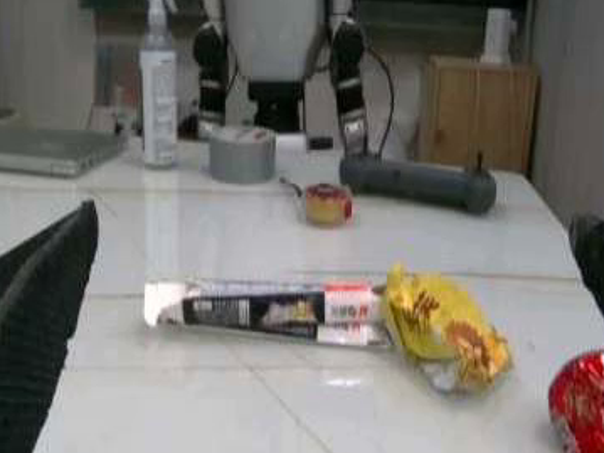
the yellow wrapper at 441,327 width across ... 0.062 meters
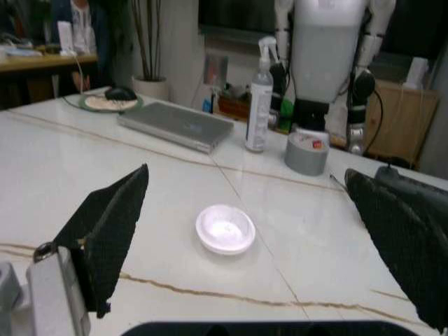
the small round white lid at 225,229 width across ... 0.092 meters
